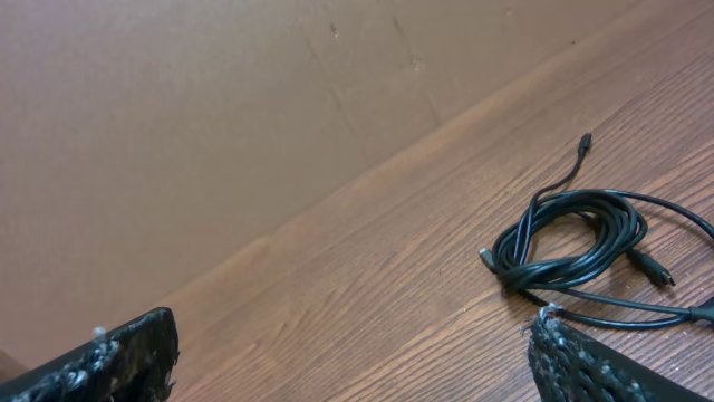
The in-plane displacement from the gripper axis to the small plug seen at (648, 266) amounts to 8 inches right and 3 inches down.
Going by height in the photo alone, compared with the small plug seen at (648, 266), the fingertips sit lower.
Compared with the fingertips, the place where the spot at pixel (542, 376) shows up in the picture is lower.
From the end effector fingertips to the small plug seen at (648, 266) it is 10 inches.
